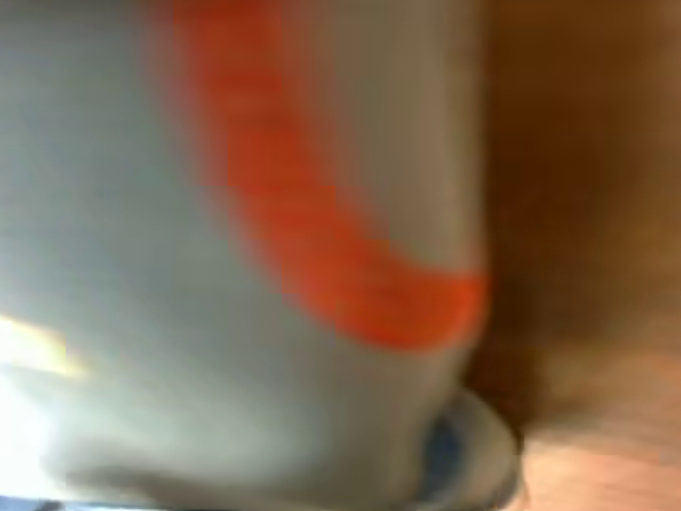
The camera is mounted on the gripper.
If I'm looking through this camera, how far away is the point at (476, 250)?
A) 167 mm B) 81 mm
B) 81 mm
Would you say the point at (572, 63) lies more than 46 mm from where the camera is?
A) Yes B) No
A) Yes
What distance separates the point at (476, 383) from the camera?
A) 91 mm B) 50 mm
A) 91 mm
